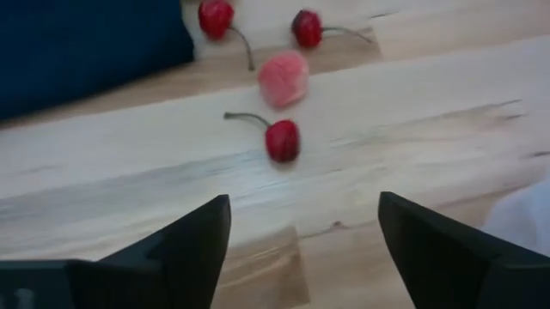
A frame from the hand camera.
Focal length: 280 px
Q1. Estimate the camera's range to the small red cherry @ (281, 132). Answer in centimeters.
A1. Roughly 15.1 centimeters.

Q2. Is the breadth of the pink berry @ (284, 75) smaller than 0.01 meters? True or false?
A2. false

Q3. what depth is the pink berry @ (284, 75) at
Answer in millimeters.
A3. That's 156 millimeters.

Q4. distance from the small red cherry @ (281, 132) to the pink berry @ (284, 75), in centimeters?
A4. 3.3 centimeters or so.

